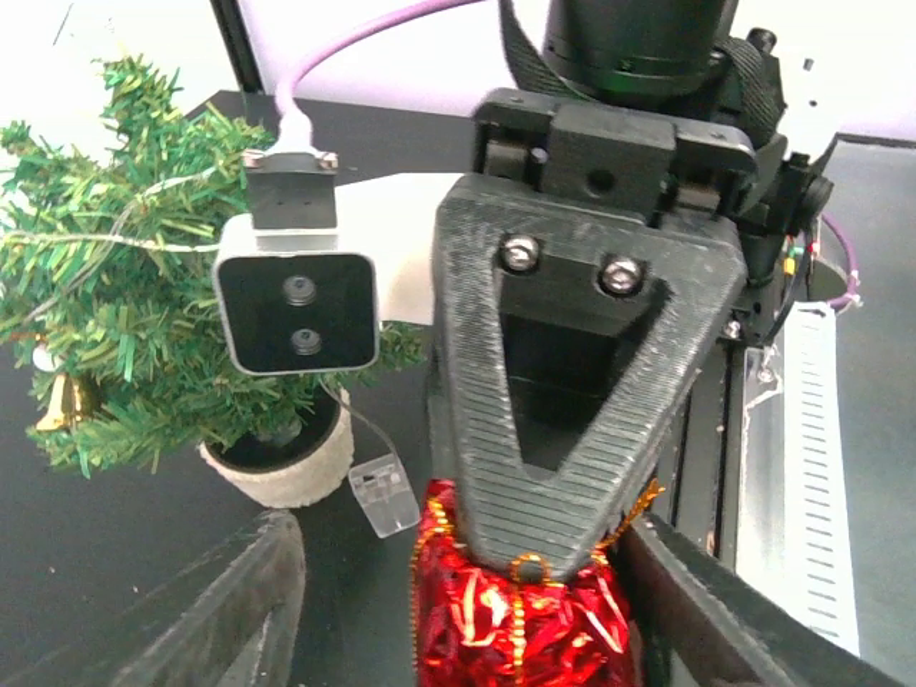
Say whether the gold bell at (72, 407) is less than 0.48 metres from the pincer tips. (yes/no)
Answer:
Yes.
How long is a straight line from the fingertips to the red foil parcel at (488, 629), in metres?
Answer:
0.023 metres.
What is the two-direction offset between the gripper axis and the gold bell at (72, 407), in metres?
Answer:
Left: 0.196 metres / down: 0.074 metres.
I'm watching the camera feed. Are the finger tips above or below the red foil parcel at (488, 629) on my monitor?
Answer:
Above.
